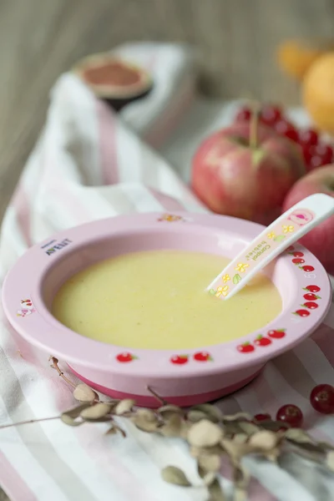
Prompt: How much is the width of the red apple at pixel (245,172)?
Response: Roughly 7.1 cm.

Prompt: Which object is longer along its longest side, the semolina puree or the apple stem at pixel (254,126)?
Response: The semolina puree is physically larger.

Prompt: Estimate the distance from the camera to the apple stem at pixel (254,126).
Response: The camera is 69.6 cm from the apple stem at pixel (254,126).

